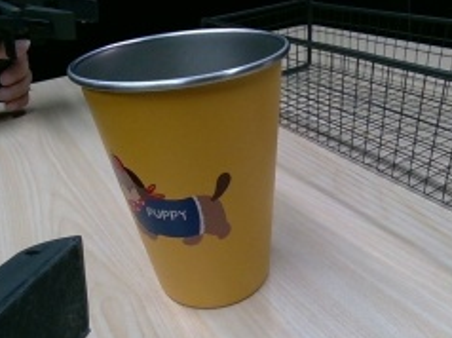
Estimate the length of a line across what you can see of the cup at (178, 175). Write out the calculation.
Real size ~ 12.9 cm
Edge pixels: (178, 33), (178, 302)
Apparent size = 302 - 33 = 269 px
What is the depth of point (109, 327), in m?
0.20
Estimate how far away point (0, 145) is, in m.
0.40
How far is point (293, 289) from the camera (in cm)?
20.4
